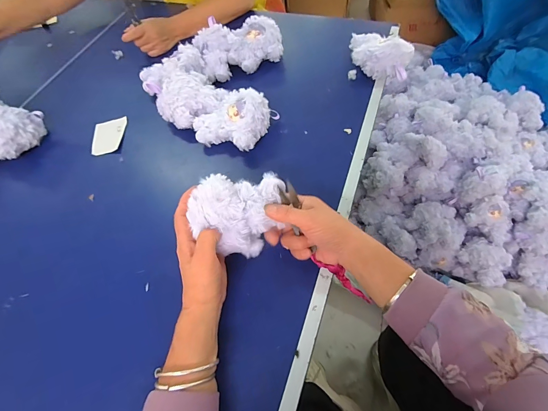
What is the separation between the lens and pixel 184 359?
1.078ft

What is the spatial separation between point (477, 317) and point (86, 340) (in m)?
0.513

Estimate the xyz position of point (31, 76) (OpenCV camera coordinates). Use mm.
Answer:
(-567, -302, 722)

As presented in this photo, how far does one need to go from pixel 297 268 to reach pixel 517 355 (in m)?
0.256

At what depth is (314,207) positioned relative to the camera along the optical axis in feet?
1.231

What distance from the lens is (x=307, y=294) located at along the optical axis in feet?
1.308

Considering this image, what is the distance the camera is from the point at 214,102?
56.7 centimetres

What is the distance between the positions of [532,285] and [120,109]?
113.8 centimetres

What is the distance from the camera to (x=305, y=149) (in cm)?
53.3

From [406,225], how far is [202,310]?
730mm

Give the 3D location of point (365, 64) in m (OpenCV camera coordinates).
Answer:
(0.182, -0.278, 0.573)

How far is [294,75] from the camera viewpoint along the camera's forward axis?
0.659m

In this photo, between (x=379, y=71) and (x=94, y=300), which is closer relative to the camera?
(x=94, y=300)

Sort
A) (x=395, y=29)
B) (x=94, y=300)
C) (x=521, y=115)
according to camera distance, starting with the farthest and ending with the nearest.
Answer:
(x=521, y=115)
(x=395, y=29)
(x=94, y=300)

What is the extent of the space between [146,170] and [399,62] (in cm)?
51.8

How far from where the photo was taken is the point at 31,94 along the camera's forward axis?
0.680 meters

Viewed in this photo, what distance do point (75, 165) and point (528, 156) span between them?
1154 mm

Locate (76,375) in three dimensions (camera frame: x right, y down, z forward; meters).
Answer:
(-0.269, 0.232, 0.413)

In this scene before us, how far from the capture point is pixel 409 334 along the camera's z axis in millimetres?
338

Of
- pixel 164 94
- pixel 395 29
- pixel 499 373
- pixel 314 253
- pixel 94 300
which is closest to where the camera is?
pixel 499 373

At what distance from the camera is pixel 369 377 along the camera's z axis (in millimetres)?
781

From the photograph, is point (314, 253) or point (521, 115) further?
point (521, 115)

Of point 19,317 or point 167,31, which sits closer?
point 19,317
